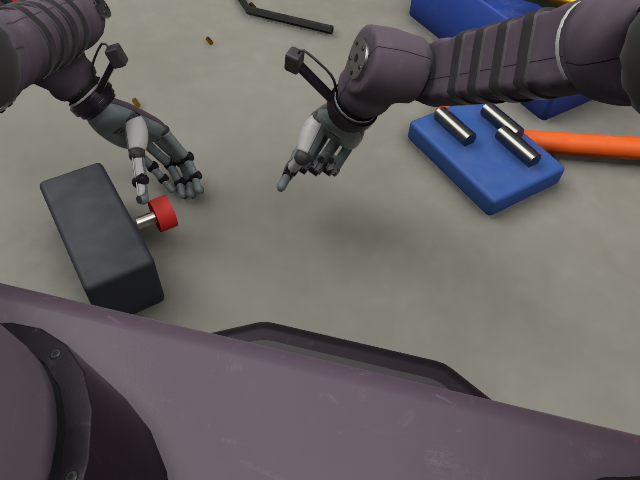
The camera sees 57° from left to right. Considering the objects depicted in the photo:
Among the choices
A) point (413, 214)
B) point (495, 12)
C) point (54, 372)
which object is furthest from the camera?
point (495, 12)

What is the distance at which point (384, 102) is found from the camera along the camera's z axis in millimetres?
669

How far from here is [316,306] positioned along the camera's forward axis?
2.690ft

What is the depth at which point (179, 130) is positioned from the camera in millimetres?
1038

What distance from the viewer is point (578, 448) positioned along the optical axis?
26.9 centimetres

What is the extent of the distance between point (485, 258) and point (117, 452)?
741 mm

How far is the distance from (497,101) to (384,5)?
843 millimetres

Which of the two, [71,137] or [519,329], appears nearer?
[519,329]

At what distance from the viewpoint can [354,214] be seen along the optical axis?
36.64 inches

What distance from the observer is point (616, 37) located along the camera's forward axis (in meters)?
0.391

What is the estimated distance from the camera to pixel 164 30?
123.3 cm

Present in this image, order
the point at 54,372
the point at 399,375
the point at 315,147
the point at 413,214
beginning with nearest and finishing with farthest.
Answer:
the point at 54,372
the point at 399,375
the point at 315,147
the point at 413,214

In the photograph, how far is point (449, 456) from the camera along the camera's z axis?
0.264 meters

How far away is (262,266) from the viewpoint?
2.820ft

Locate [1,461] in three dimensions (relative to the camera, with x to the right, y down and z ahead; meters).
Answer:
(-0.096, 0.067, 0.178)

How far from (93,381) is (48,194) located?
64.7cm

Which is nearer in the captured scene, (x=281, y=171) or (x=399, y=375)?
(x=399, y=375)

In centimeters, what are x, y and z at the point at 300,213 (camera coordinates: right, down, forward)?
(-3.1, -4.2, 92.7)

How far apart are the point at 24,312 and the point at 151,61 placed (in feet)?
3.154

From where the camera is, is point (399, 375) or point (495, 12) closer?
point (399, 375)

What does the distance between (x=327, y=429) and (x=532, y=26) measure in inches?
15.77

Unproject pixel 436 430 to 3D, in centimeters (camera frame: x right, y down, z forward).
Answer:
(5.4, 8.8, 27.2)

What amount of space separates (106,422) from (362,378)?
121mm
